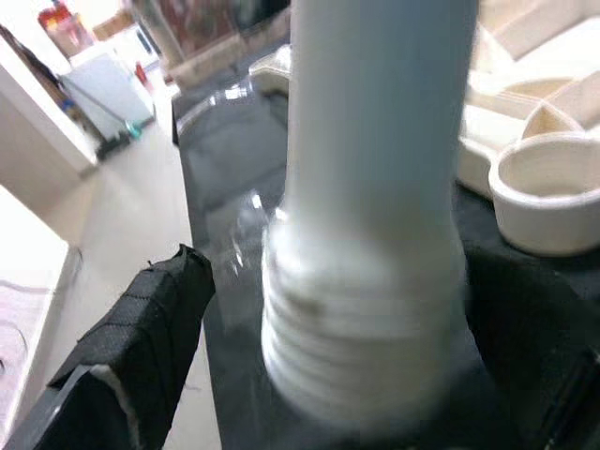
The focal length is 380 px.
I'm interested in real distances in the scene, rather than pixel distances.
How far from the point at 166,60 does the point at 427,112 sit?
127.9cm

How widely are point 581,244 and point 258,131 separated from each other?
1.248 ft

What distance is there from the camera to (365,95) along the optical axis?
2.43 inches

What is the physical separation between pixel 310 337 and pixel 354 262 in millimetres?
21

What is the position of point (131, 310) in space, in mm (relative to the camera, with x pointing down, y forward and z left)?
(16, 70, 32)

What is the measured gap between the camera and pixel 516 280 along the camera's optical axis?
0.243 feet

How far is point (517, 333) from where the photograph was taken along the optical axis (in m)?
0.074

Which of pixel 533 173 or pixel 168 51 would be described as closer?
pixel 533 173

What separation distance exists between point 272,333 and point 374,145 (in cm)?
5.3

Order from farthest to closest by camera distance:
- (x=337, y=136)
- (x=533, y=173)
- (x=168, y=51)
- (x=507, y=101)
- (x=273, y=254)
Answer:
(x=168, y=51) → (x=507, y=101) → (x=533, y=173) → (x=273, y=254) → (x=337, y=136)

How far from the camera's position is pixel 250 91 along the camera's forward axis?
1.972 ft

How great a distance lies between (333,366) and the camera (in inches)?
3.25

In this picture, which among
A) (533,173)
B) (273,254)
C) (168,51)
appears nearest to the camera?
(273,254)

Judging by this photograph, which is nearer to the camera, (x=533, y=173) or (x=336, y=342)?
(x=336, y=342)

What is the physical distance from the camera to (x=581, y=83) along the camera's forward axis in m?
0.213

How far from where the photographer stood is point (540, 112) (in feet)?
0.710

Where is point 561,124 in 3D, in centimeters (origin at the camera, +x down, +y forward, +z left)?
(-5.7, 21.0, -14.5)

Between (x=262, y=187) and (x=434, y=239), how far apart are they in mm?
301

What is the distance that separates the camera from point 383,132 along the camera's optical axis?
6.4cm

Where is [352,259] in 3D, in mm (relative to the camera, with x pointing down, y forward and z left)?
(6, 73, -10)

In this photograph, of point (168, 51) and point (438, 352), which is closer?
point (438, 352)

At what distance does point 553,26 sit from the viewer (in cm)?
32.5
